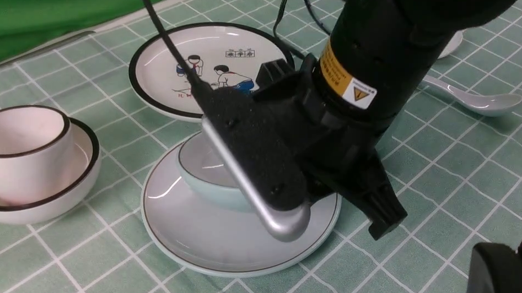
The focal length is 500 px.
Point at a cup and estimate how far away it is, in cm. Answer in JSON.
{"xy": [19, 140], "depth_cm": 42.6}
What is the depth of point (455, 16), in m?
0.228
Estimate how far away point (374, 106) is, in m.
0.280
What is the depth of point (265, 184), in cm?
25.6
